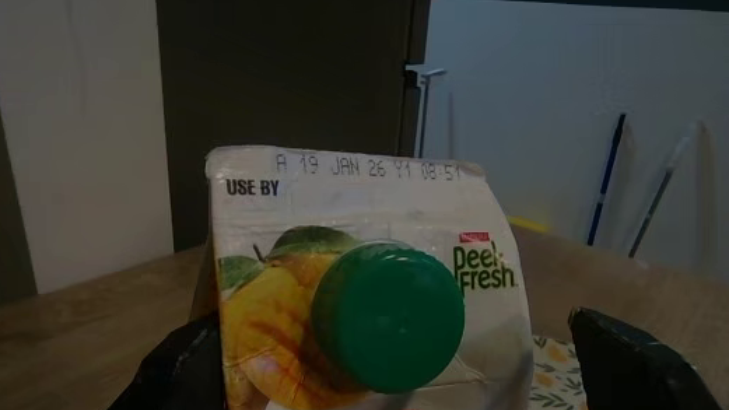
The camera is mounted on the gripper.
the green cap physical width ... 0.03 metres
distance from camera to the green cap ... 0.09 metres
